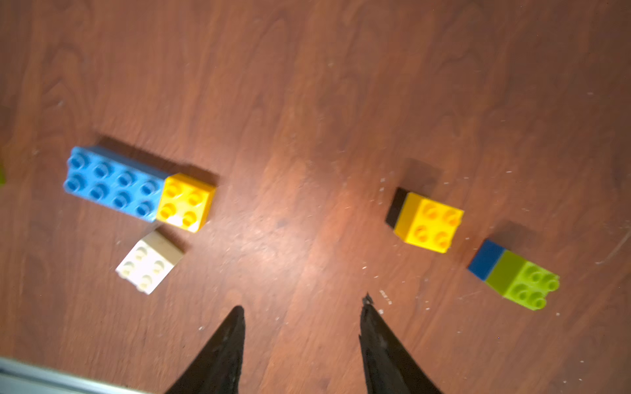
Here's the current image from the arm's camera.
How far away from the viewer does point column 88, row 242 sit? 18.4 centimeters
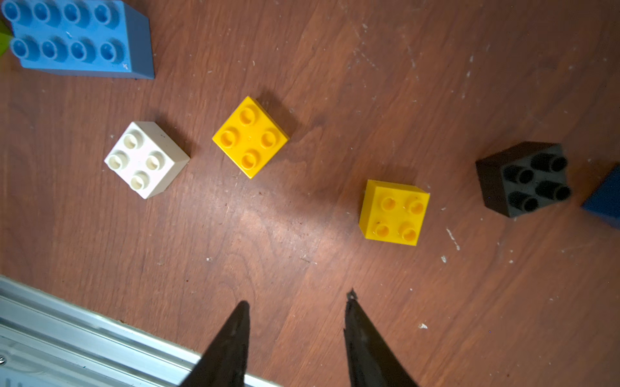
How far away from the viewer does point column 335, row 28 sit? 12.3 centimeters
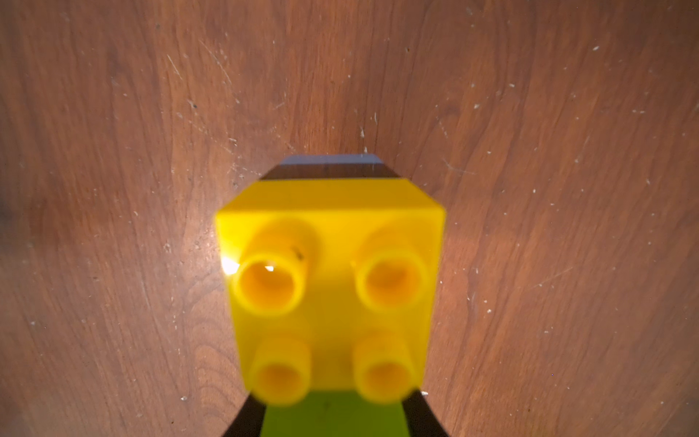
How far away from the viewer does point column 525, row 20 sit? 10.2 centimeters
